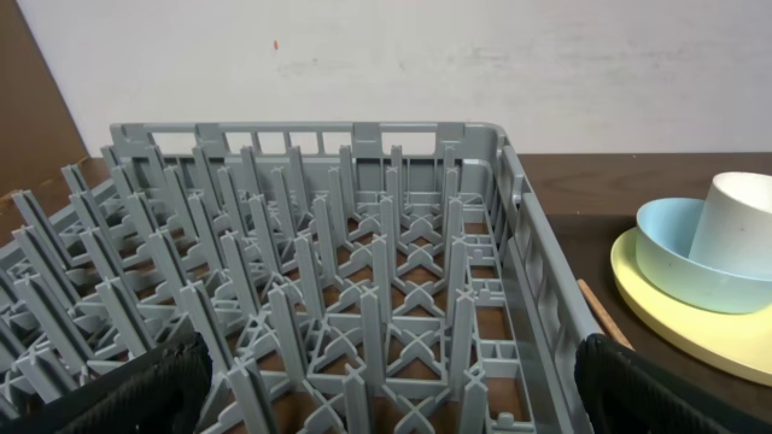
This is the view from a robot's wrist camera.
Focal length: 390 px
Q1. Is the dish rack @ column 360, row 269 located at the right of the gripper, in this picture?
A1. No.

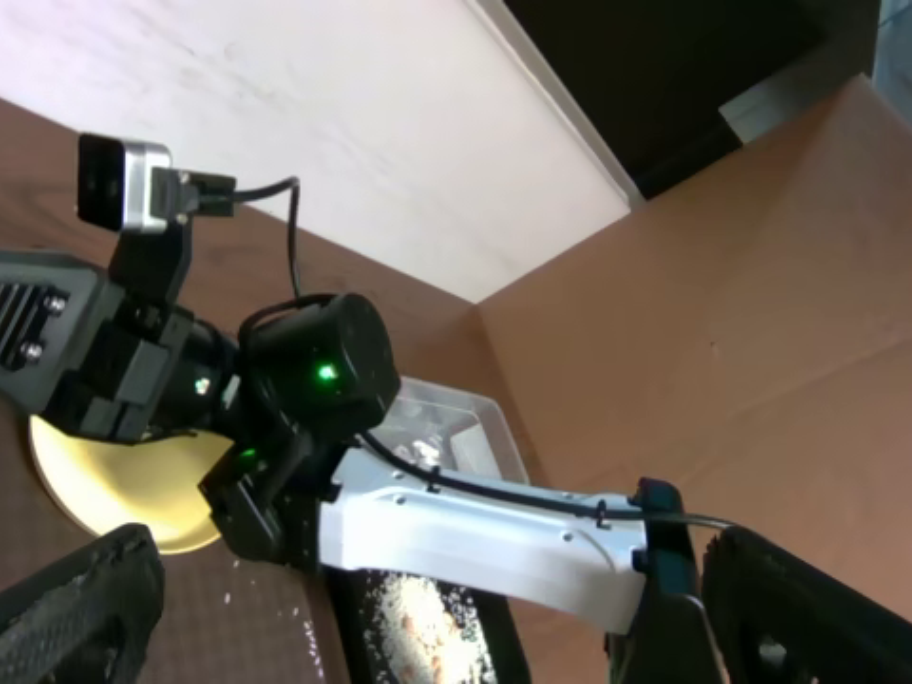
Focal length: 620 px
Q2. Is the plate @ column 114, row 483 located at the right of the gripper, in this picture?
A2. No.

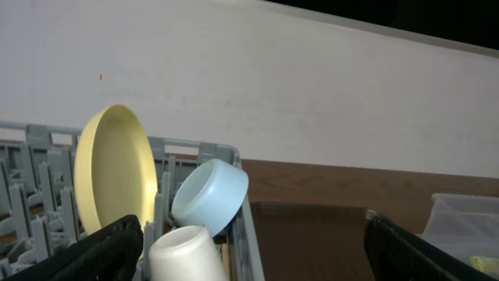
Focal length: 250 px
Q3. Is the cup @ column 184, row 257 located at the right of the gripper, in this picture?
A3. No.

